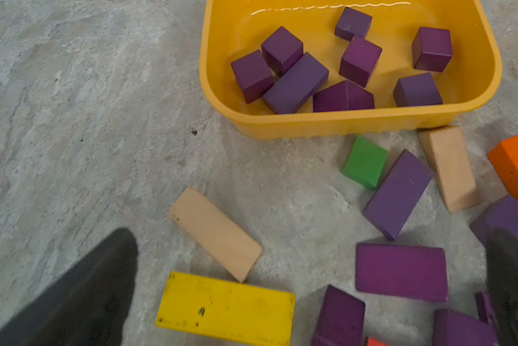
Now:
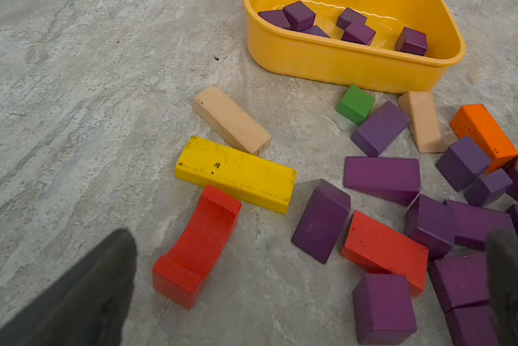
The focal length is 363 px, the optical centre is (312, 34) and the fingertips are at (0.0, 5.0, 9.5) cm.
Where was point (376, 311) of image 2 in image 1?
out of view
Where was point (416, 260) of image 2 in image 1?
out of view
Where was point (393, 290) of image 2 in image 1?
out of view
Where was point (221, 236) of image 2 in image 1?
out of view
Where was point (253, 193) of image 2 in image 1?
[246, 341]
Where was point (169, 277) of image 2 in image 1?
out of view
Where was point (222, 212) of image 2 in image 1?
out of view
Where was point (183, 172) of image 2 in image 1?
[166, 327]
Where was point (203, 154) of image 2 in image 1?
[185, 298]
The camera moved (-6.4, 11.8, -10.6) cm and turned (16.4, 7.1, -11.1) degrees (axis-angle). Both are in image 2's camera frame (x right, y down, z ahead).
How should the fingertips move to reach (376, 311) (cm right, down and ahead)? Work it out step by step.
Match in image 1: out of view, so can't triangulate
Estimated depth ≈ 22.0 cm
Right of the camera ≈ 3.9 cm
Down from the camera ≈ 15.7 cm
Offset = (right, down, depth) − fingertips = (3.9, 15.7, 22.0) − (0.0, 5.0, 9.5) = (3.9, 10.7, 12.5) cm
Between the fingers? no
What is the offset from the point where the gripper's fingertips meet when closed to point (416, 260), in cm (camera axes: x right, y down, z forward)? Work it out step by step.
Match in image 1: out of view, so can't triangulate
Estimated depth ≈ 26.2 cm
Right of the camera ≈ 7.5 cm
Down from the camera ≈ 15.3 cm
Offset = (right, down, depth) − fingertips = (7.5, 15.3, 26.2) − (0.0, 5.0, 9.5) = (7.5, 10.3, 16.7) cm
Between the fingers? no
